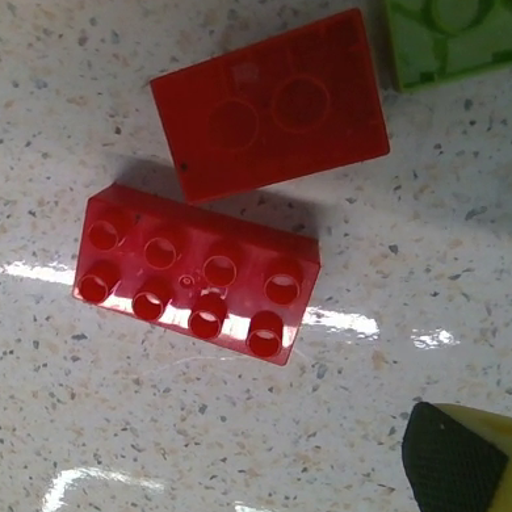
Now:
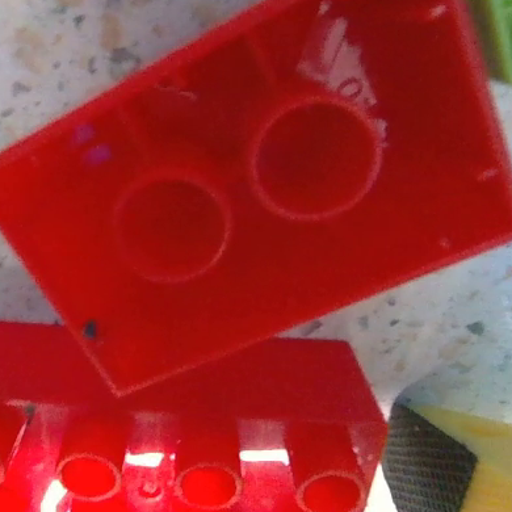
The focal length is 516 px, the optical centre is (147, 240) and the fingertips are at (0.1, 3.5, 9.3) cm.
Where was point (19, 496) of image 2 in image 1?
[117, 267]
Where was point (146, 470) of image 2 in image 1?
[187, 267]
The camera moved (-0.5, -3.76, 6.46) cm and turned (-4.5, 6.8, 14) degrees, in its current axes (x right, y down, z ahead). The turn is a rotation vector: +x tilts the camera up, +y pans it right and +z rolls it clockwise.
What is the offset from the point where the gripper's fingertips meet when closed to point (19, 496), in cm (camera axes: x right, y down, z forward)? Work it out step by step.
Same point in image 1: (117, 267)
Lens distortion: small
Without the rotation = (117, 267) rotated by (4.5, -6.8, -14) degrees = (58, 241)
Disparity in y = 241 - 496 = -255 px
Pixels from centre = 241 - 240 = 1 px
Depth = (focal length * move down - pixels from centre * move ahead) / disparity = (516 * (-3.76) - 1 * 6.46) / (-255) = (-1940.16 - 6.46) / (-255) = -1946.62 / (-255) = 7.6 cm
Right of the camera = (x - centre x) * depth / focal length = (19 - 147) * 7.6 / 516 = -1.9 cm
Down from the camera = (y - centre y) * depth / focal length = (496 - 240) * 7.6 / 516 = 3.8 cm
Offset = (right, down, depth) - fingertips = (-1.9, 3.8, 7.6) - (0.1, 3.5, 9.3) = (-2.0, 0.3, -1.7) cm
Would closing now pinch that exact spot? maybe
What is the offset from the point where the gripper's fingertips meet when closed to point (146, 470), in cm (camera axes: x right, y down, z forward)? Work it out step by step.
Same point in image 1: (187, 267)
Lens distortion: small
Without the rotation = (187, 267) rotated by (4.5, -6.8, -14) degrees = (127, 224)
Disparity in y = 224 - 470 = -246 px
Pixels from centre = 224 - 240 = -16 px
Depth = (focal length * move down - pixels from centre * move ahead) / disparity = (516 * (-3.76) - (-16) * 6.46) / (-246) = (-1940.16 - (-103.36)) / (-246) = -1836.8 / (-246) = 7.5 cm
Right of the camera = (x - centre x) * depth / focal length = (146 - 147) * 7.5 / 516 = 0.0 cm
Down from the camera = (y - centre y) * depth / focal length = (470 - 240) * 7.5 / 516 = 3.3 cm
Offset = (right, down, depth) - fingertips = (0.0, 3.3, 7.5) - (0.1, 3.5, 9.3) = (-0.1, -0.2, -1.8) cm
Would closing now pinch that exact spot? yes
